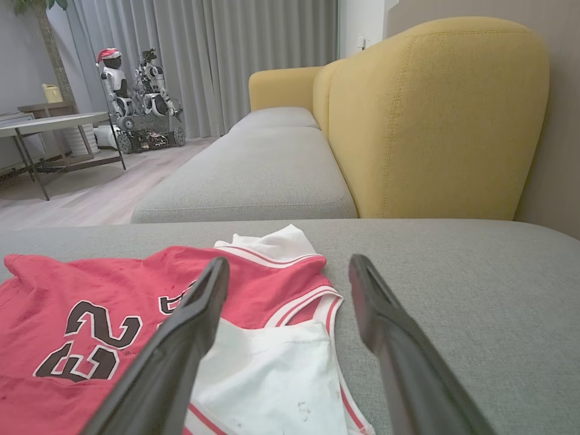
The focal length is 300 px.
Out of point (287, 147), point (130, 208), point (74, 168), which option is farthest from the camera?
point (74, 168)

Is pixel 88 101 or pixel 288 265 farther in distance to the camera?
pixel 88 101

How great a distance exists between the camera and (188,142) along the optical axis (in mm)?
3534

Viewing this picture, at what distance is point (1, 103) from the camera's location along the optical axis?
2441 millimetres

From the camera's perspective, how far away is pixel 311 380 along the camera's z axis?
0.21 meters

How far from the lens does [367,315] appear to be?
8.5 cm

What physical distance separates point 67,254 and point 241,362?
360 millimetres

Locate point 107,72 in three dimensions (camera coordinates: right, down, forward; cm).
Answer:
(-195.8, -155.6, 324.3)

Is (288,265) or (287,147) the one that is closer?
(288,265)

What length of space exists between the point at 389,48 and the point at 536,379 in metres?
0.61

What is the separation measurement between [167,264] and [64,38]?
163.92 inches

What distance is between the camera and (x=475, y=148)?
562mm

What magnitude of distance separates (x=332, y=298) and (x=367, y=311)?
0.22m

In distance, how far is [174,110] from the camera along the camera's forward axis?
3.32m

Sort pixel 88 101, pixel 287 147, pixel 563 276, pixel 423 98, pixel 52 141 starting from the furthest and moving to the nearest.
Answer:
pixel 88 101
pixel 52 141
pixel 287 147
pixel 423 98
pixel 563 276

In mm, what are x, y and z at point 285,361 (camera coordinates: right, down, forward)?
(-3, 112, 223)

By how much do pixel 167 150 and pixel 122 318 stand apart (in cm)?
320.2

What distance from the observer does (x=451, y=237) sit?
426 mm

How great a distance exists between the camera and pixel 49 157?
9.307 ft

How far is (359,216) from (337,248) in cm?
37.5

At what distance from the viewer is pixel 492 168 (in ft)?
1.89

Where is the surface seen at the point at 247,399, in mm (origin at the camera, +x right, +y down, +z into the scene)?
(-30, 129, 199)

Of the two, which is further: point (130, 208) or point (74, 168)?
point (74, 168)
